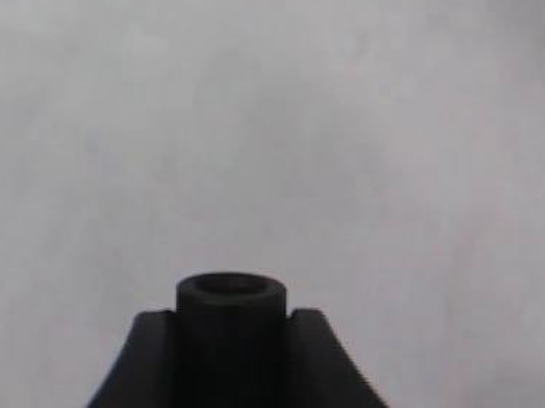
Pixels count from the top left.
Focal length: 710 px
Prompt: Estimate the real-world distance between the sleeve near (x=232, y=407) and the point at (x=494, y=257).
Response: Approx. 23.7 centimeters

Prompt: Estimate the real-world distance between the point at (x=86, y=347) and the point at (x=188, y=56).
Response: Approx. 14.9 centimeters

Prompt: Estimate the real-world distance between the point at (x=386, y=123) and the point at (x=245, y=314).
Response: Approx. 24.8 centimeters

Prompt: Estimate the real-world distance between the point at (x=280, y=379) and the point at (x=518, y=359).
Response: Approx. 22.4 centimeters

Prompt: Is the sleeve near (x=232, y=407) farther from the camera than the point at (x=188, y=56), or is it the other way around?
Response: The point at (x=188, y=56)

